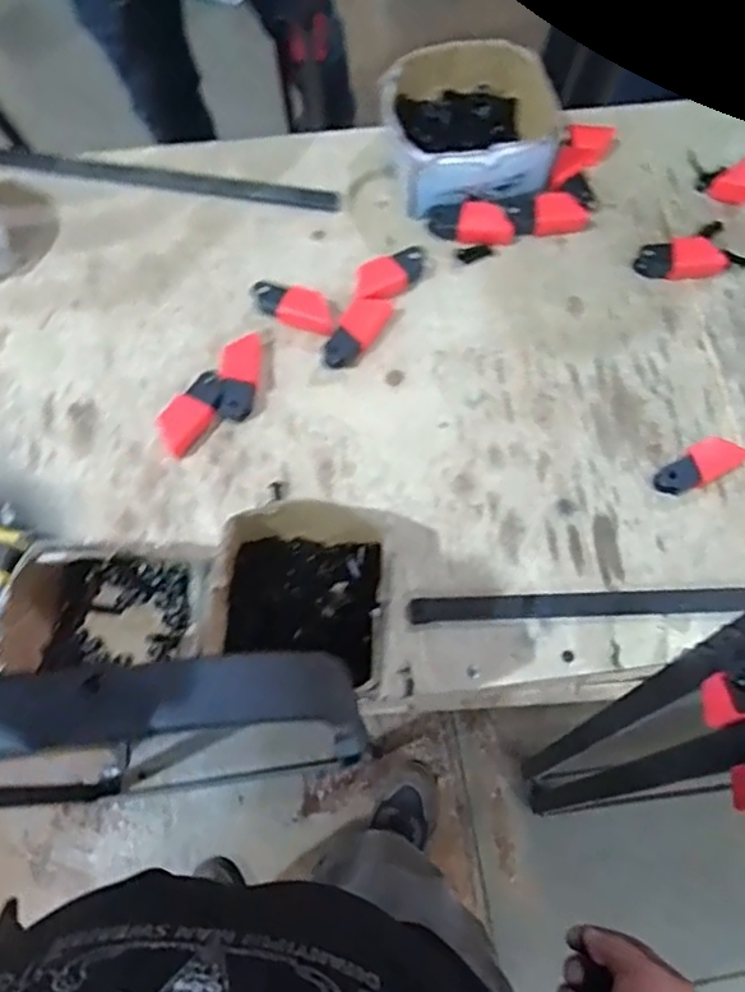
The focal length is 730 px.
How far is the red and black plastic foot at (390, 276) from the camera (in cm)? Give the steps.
Edge pixels: (355, 287), (424, 266)
Physical span ≈ 7.4 cm
Apparent span = √((424 - 355)² + (287 - 266)²) = 72 px
Distance from the camera = focal length · physical span / apparent span = 730 · 7.4 / 72 = 75.0 cm
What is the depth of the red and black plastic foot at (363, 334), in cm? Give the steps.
Edge pixels: (380, 299), (330, 368)
Physical span ≈ 8.5 cm
Apparent span = √((380 - 330)² + (368 - 299)²) = 85 px
Distance from the camera = focal length · physical span / apparent span = 730 · 8.5 / 85 = 73.0 cm
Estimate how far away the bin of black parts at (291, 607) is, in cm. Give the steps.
Edge pixels: (353, 512), (354, 687)
Physical span ≈ 14.6 cm
Apparent span = √((354 - 353)² + (687 - 512)²) = 175 px
Distance from the camera = focal length · physical span / apparent span = 730 · 14.6 / 175 = 60.9 cm
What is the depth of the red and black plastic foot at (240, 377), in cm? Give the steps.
Edge pixels: (244, 335), (233, 422)
Physical span ≈ 8.4 cm
Apparent span = √((244 - 233)² + (422 - 335)²) = 88 px
Distance from the camera = focal length · physical span / apparent span = 730 · 8.4 / 88 = 69.7 cm
